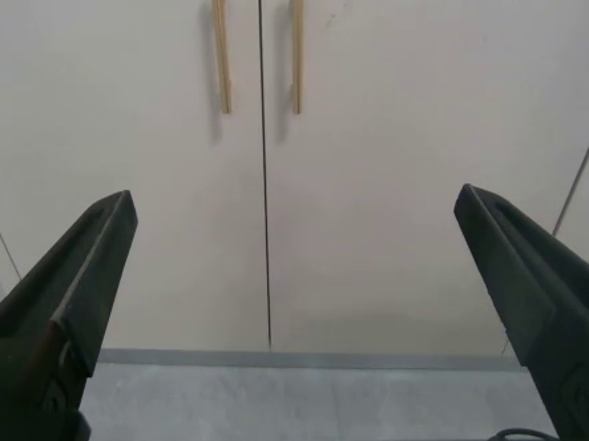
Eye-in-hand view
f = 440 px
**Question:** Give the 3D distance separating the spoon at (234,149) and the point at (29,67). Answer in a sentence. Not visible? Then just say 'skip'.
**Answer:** skip

**Question:** I want the one farther from the camera, the point at (363,104) or the point at (363,213). Answer in a sentence.
**Answer:** Comparing the point at (363,213) and the point at (363,104), the more distant object is the point at (363,213).

